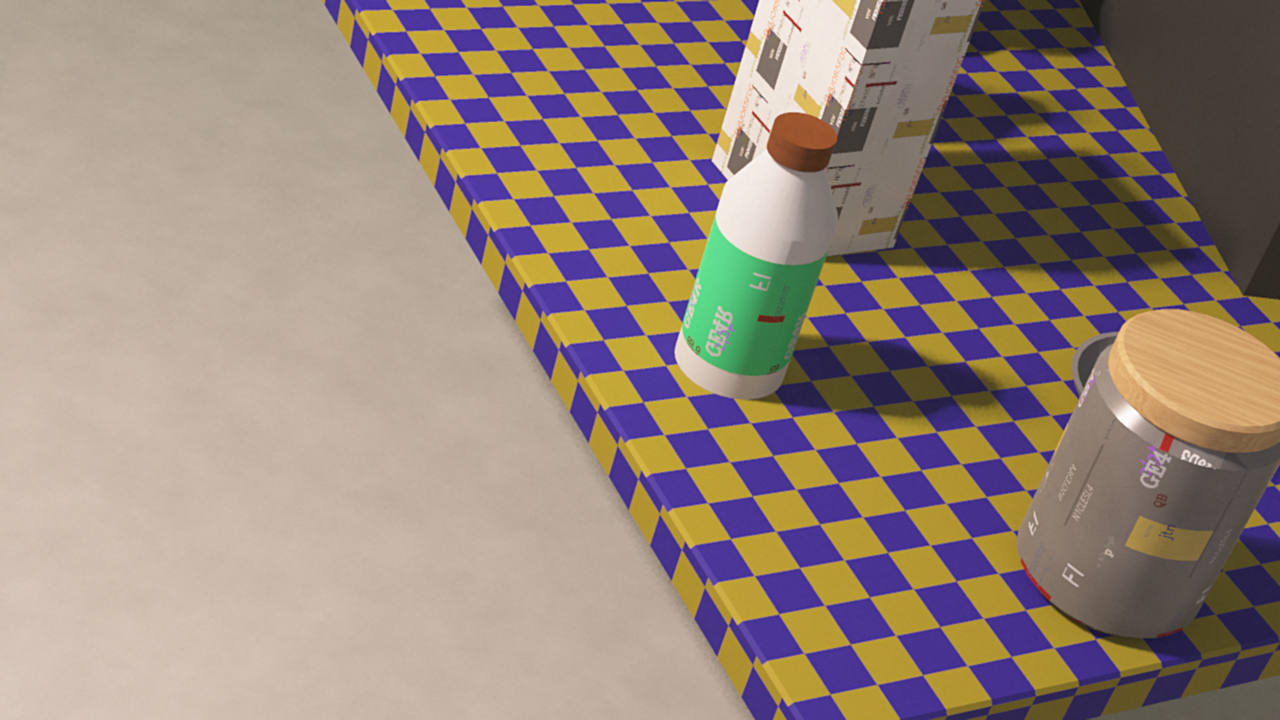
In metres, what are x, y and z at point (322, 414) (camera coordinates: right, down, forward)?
(-0.279, 0.048, 1.876)

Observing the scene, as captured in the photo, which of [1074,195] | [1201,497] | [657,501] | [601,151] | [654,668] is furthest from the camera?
[654,668]

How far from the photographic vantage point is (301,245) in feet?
6.76

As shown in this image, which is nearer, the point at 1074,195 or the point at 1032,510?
the point at 1032,510

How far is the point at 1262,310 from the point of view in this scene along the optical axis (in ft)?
3.97

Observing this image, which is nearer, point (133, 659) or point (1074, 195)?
point (1074, 195)

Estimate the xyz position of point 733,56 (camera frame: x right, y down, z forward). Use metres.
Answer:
(0.057, -0.184, 1.298)

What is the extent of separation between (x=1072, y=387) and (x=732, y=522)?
0.785 ft

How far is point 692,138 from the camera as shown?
121.4cm

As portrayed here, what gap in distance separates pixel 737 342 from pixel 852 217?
15.6cm

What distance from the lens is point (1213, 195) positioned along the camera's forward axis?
1261 millimetres

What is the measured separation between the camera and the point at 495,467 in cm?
187.4

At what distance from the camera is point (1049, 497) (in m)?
0.96

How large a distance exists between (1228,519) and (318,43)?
5.284ft

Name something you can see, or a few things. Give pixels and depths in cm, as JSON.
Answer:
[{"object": "jar", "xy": [1155, 474], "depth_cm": 90.3}]

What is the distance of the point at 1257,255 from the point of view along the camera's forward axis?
1.21 metres

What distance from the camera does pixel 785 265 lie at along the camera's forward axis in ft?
3.24

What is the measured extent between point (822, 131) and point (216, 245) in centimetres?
115.9
